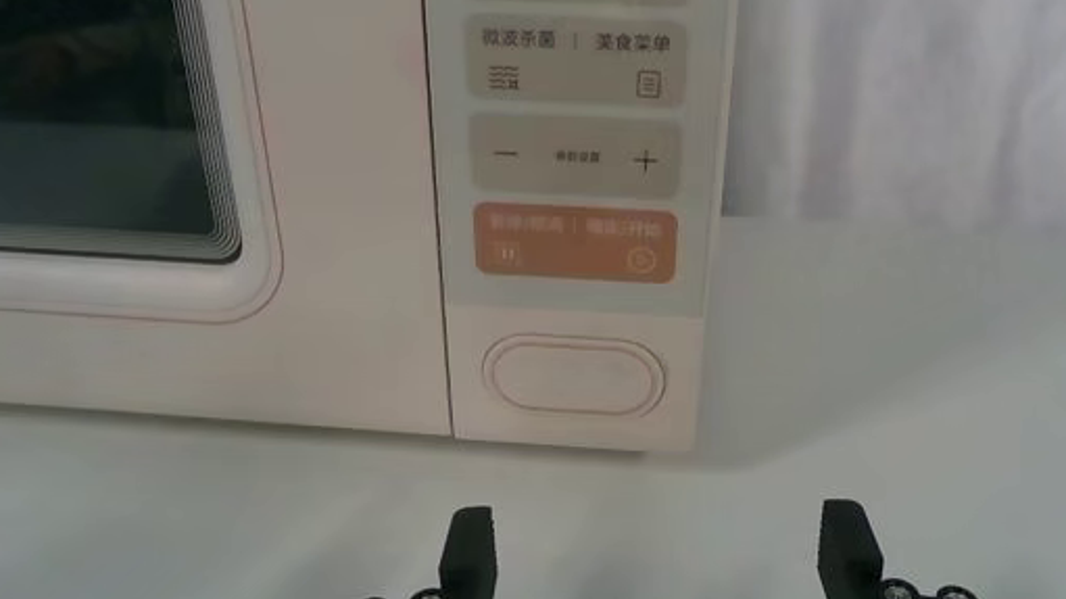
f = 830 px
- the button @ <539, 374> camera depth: 26.0 centimetres.
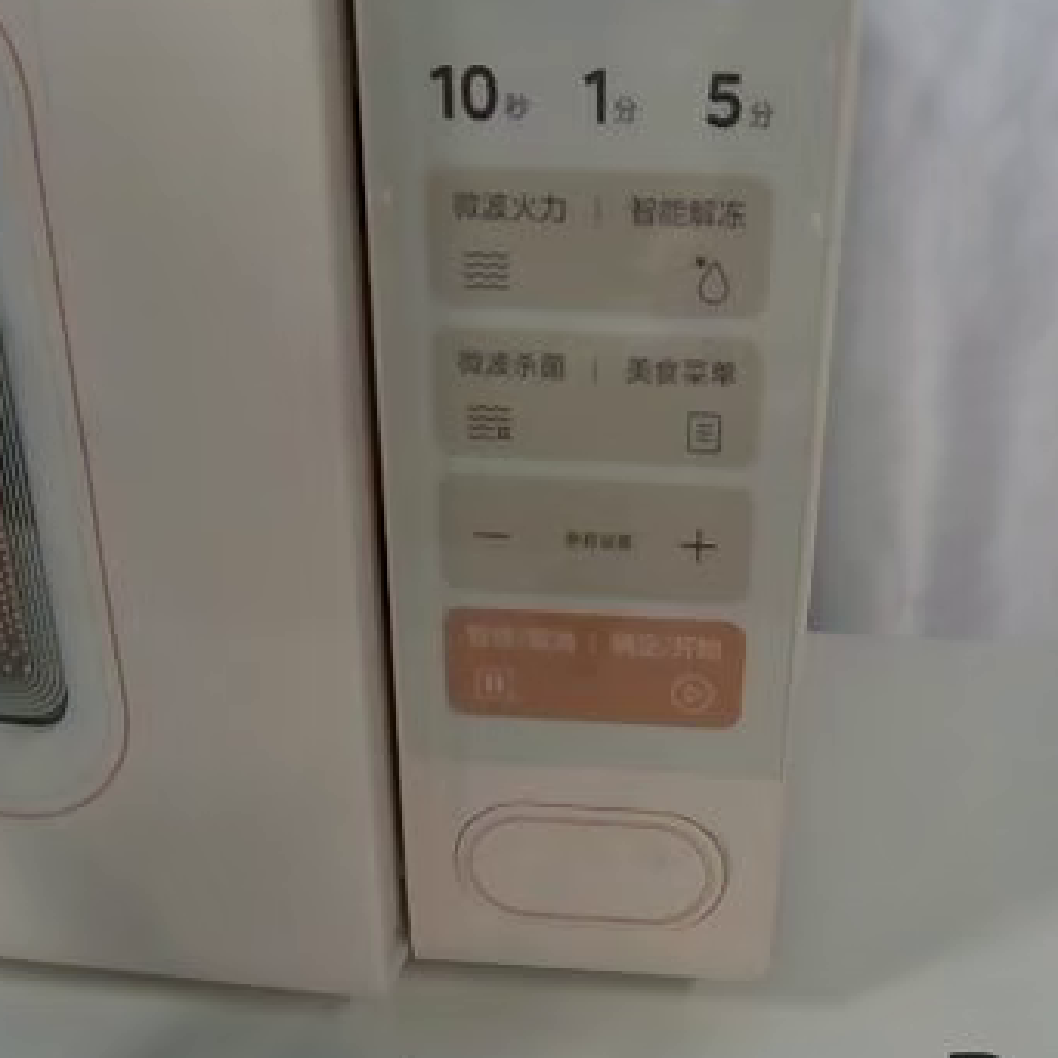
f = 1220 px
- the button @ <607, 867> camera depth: 26.0 centimetres.
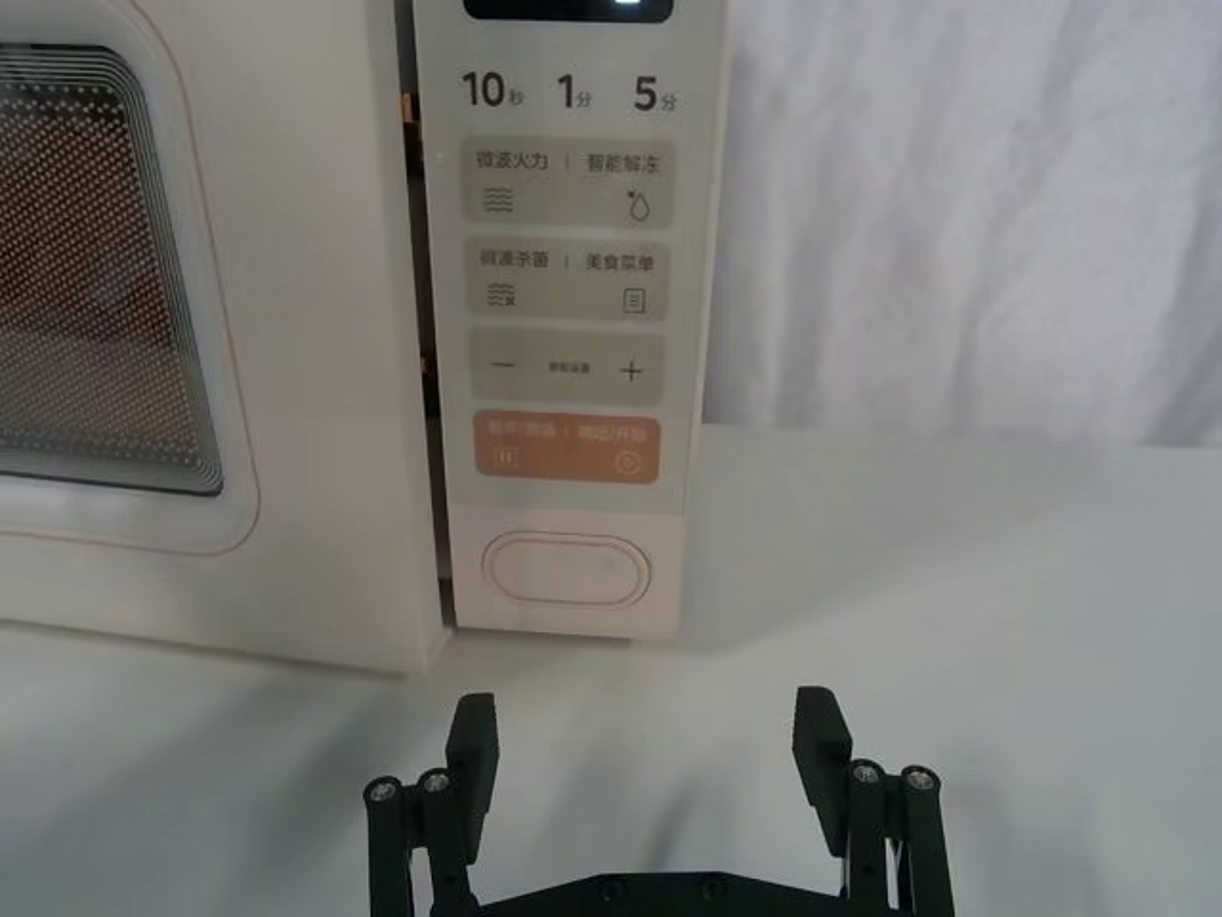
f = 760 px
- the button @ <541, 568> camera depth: 25.9 centimetres.
